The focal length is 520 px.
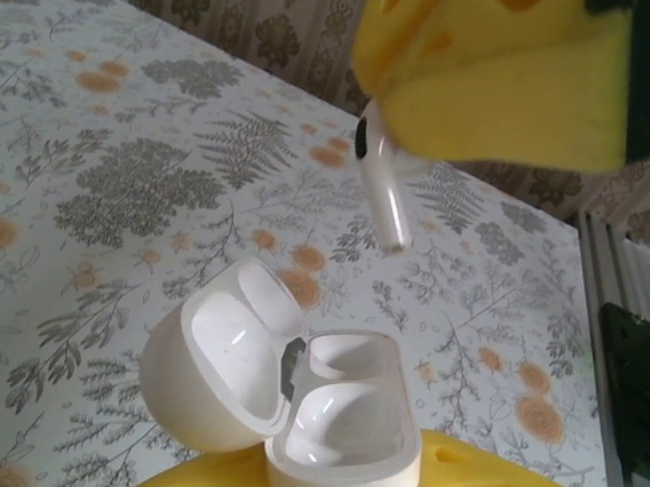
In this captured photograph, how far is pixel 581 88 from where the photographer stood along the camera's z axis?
0.226ft

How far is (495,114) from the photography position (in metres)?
0.078

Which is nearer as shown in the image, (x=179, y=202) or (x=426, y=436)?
(x=426, y=436)

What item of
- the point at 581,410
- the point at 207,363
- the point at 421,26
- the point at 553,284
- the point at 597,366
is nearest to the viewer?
the point at 207,363

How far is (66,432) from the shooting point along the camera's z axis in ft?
0.825

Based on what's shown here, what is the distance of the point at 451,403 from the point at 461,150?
0.985ft

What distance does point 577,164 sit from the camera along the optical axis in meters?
0.083

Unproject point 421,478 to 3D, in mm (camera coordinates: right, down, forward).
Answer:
(13, 32, 70)

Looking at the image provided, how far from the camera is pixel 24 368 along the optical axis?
0.270 m

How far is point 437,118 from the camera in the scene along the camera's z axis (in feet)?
0.271

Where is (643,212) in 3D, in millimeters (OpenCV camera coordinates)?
(416, -40, 670)

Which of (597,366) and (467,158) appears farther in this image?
(597,366)

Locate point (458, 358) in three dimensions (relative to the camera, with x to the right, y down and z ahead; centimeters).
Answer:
(10.1, 8.7, 39.0)

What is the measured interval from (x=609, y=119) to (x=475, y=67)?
0.021 metres

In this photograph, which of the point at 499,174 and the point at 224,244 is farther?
the point at 499,174

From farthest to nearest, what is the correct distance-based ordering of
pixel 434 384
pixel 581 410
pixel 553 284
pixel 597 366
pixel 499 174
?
pixel 499 174
pixel 553 284
pixel 597 366
pixel 581 410
pixel 434 384

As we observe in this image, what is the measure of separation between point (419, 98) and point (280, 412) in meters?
0.051

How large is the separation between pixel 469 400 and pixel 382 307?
9.5 cm

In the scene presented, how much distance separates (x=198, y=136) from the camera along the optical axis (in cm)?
50.7

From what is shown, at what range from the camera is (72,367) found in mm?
280

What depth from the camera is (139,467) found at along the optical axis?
250 millimetres

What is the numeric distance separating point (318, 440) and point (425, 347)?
32.7 cm

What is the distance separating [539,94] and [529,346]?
0.402 meters
